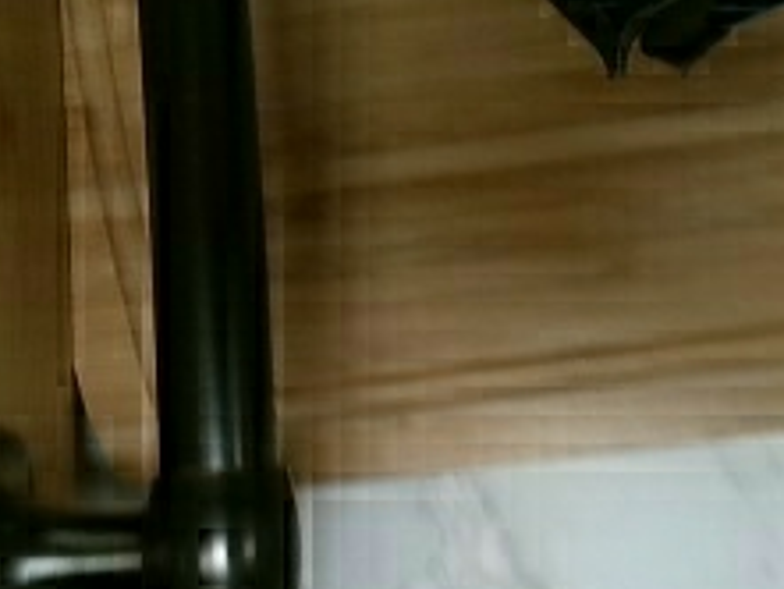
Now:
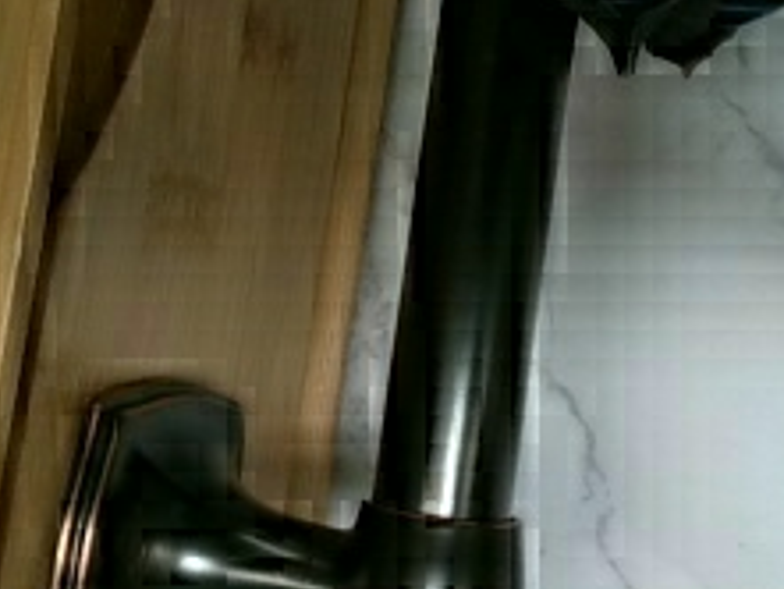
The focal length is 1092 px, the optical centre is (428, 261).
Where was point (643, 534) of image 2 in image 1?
out of view
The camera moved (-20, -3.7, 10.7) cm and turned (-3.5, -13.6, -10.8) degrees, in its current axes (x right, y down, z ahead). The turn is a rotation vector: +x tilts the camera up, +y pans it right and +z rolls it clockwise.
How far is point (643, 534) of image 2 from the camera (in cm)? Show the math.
Same point in image 1: out of view, so can't triangulate
Depth ≈ 23.1 cm
